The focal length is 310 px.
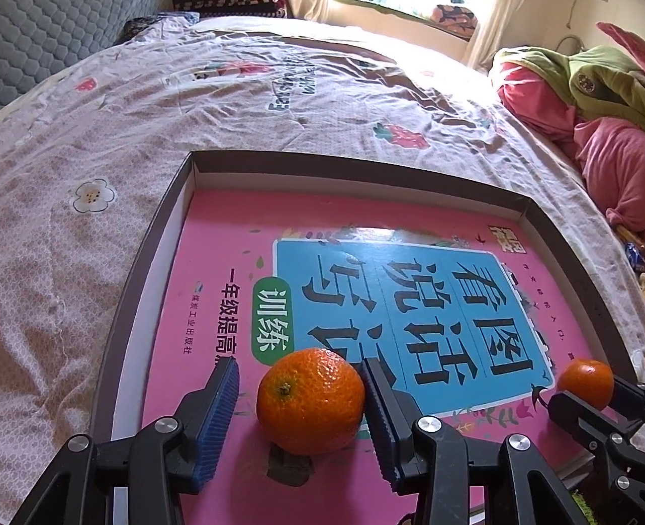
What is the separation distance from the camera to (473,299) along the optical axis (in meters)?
0.180

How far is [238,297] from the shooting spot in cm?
15.3

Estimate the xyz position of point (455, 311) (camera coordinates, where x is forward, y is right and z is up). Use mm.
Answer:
(170, 79, -28)

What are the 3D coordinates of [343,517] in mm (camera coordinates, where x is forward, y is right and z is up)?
(89, 10, -97)

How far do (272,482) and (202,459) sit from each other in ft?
0.154

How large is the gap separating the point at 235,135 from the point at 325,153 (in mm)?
86

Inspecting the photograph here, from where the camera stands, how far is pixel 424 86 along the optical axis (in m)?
0.512

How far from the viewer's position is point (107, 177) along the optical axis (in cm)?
18.6

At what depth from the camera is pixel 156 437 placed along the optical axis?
6.3 centimetres

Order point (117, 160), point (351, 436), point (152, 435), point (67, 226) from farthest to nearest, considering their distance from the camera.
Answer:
point (117, 160)
point (67, 226)
point (351, 436)
point (152, 435)

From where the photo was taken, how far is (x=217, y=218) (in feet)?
0.620

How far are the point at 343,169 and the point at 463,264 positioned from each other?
4.27 inches

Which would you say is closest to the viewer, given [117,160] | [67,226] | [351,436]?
[351,436]

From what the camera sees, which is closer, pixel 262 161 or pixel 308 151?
pixel 262 161

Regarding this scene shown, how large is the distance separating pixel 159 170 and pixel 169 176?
1.2 centimetres

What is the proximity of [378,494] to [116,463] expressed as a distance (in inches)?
3.82

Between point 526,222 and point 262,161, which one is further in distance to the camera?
point 526,222

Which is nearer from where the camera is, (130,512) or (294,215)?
(130,512)

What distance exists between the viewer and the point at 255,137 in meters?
0.272

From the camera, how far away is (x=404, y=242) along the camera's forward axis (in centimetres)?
20.4

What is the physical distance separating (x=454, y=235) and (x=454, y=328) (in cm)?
8.9

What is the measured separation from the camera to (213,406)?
3.16 inches

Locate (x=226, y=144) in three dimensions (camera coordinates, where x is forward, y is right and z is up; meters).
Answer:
(0.257, -0.085, 0.108)
